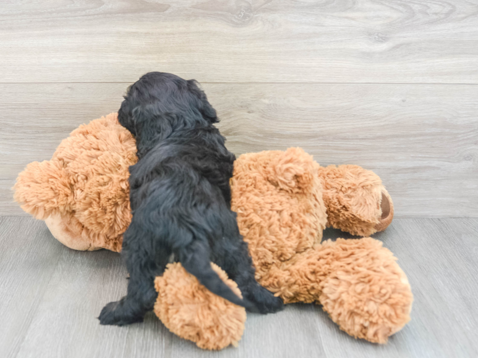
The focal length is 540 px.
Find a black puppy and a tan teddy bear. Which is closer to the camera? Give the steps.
Black puppy: at (180, 200), depth ≈ 55.9 cm
Tan teddy bear: at (264, 224), depth ≈ 63.1 cm
Compare the depths: 55.9 < 63.1
Closer: black puppy
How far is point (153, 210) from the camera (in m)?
0.558
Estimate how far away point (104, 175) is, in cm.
65.1
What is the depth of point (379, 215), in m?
0.739
